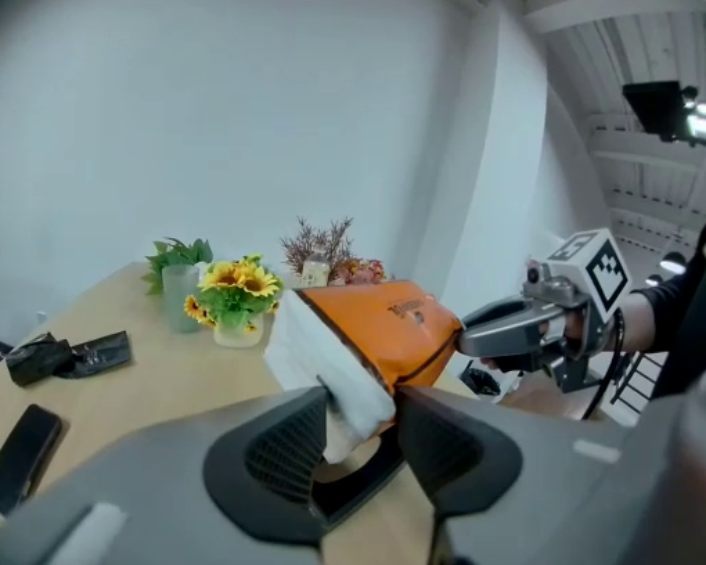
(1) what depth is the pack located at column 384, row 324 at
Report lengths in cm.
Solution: In this image, the depth of the pack located at column 384, row 324 is roughly 12.4 centimetres.
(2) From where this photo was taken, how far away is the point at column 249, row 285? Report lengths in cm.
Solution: The distance between the lens and the point at column 249, row 285 is 38.6 centimetres.
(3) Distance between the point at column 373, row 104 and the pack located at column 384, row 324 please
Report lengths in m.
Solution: The distance from the point at column 373, row 104 to the pack located at column 384, row 324 is 1.044 metres.
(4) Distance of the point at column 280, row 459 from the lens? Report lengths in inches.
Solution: The point at column 280, row 459 lies at roughly 2.7 inches from the camera.
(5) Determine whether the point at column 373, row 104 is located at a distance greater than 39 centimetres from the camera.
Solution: Yes.
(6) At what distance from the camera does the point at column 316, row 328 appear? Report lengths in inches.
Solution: The point at column 316, row 328 sits 4.5 inches from the camera.
